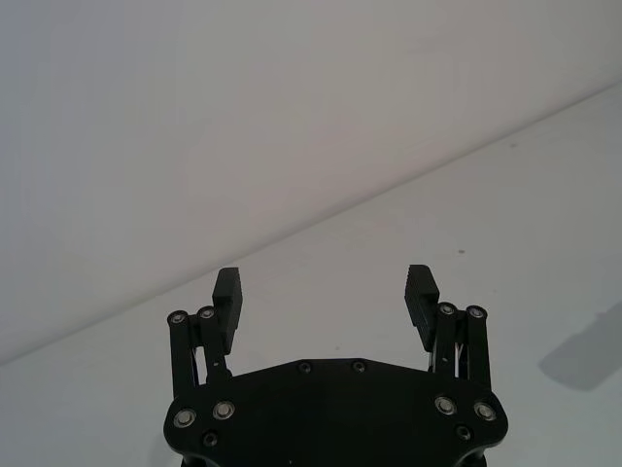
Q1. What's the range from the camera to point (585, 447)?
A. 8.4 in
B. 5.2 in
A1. A.

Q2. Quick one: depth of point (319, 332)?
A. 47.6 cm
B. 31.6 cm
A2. B.

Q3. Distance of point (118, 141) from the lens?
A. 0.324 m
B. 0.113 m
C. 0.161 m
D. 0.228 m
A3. A.

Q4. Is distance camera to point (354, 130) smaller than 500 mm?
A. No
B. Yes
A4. B.

